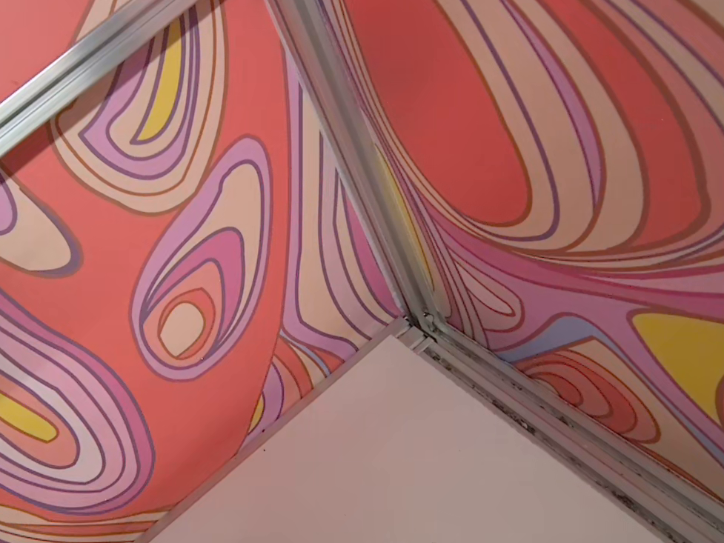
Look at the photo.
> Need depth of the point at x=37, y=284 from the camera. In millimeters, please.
around 454 millimeters
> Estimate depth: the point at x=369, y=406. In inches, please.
around 24.5 inches
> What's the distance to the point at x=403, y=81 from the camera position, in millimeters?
around 457 millimeters
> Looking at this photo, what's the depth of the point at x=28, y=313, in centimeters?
around 45.7 centimeters
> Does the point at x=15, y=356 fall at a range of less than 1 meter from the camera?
yes
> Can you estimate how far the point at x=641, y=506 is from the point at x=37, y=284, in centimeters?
around 59.0 centimeters
